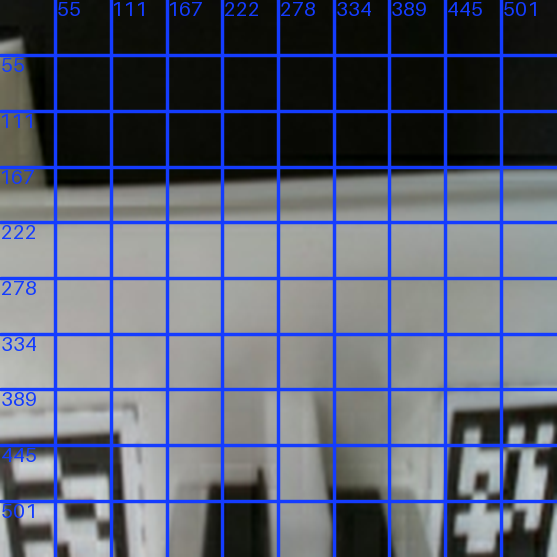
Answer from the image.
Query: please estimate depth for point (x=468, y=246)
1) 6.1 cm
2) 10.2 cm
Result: 2
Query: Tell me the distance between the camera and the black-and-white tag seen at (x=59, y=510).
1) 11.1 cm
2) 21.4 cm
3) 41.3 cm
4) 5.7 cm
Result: 1
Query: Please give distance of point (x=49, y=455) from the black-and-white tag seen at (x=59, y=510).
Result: 0.8 cm
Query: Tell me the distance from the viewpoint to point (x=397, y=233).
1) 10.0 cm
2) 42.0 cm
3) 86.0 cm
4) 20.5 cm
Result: 1
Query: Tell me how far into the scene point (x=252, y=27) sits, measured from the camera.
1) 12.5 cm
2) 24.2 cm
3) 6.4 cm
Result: 1
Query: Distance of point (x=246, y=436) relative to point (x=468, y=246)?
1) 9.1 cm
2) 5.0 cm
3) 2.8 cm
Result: 2
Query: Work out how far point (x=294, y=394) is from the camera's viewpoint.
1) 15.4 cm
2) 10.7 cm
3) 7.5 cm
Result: 2
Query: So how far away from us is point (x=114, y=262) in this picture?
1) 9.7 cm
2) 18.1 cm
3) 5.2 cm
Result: 1
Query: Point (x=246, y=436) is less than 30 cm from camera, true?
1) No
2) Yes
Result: 2
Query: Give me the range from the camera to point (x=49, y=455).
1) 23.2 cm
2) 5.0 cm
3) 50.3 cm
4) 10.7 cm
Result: 4
